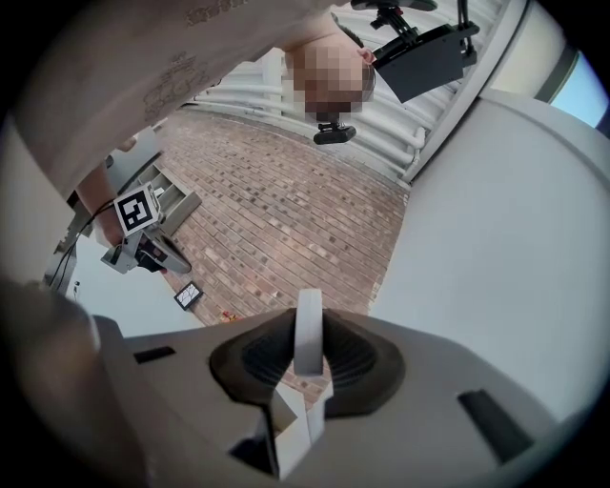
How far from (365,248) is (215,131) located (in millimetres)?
2229

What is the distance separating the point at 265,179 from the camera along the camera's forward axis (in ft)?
3.599

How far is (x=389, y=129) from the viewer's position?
0.874 m

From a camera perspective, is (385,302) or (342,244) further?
(342,244)

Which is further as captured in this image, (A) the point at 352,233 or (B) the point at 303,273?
(A) the point at 352,233

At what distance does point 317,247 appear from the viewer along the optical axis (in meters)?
0.910

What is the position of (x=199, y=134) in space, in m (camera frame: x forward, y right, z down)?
(1.372, -1.435, -1.420)

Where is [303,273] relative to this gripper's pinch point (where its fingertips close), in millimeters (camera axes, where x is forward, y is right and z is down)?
(732, -16, 137)

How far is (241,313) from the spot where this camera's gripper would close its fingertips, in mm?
795

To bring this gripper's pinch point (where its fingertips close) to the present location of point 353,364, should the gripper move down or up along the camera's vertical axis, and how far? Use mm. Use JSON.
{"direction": "down", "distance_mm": 17}

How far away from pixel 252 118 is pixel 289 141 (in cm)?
87.4

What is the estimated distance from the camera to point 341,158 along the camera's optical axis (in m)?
1.306

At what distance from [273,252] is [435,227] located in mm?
949

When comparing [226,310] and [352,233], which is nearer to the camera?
[226,310]

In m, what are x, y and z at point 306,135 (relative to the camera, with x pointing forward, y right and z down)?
(1.421, -0.011, -1.208)

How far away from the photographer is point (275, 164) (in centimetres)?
117.9

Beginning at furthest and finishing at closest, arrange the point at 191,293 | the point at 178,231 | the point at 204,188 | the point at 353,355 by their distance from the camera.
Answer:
the point at 204,188 > the point at 178,231 > the point at 191,293 > the point at 353,355

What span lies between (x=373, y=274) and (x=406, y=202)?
2.696 ft

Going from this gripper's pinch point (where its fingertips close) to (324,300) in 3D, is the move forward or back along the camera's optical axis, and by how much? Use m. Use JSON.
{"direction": "forward", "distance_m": 0.681}

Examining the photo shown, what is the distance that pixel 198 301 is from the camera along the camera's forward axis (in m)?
0.707

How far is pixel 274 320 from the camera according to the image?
3.47 inches

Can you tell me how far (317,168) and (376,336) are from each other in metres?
1.346

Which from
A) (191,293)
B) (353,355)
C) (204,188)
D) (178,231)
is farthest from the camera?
(204,188)

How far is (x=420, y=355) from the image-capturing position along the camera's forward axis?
1.57 inches

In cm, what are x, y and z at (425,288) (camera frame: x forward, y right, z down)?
(48.3, 49.4, 19.7)

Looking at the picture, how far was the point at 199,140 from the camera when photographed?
4.312 ft

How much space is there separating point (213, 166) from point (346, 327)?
1592 mm
